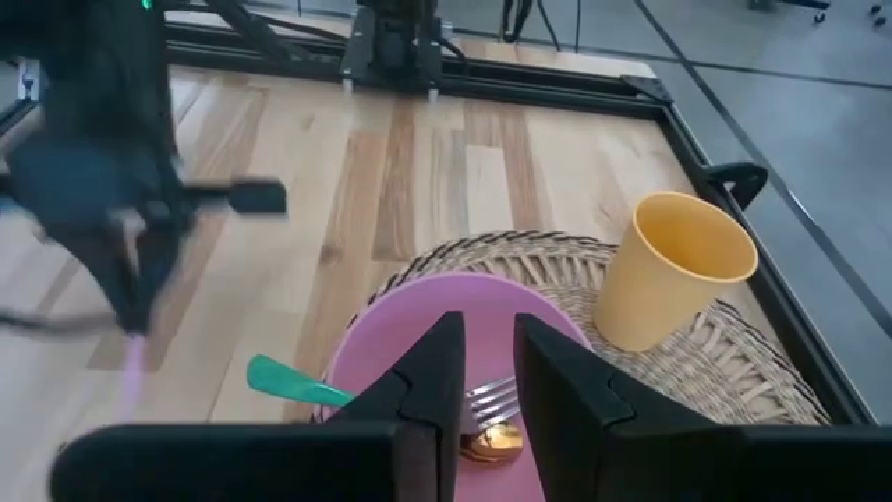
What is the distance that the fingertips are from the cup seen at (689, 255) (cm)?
26.6
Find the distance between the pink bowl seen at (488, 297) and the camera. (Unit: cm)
28.5
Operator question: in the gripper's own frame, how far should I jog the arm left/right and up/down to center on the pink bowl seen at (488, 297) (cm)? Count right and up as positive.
(1.5, -7.0)
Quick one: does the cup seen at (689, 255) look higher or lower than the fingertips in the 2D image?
higher
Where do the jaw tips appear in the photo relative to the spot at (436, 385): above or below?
above
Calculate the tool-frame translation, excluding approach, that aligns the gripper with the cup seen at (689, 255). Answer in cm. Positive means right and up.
(16.0, -5.9)
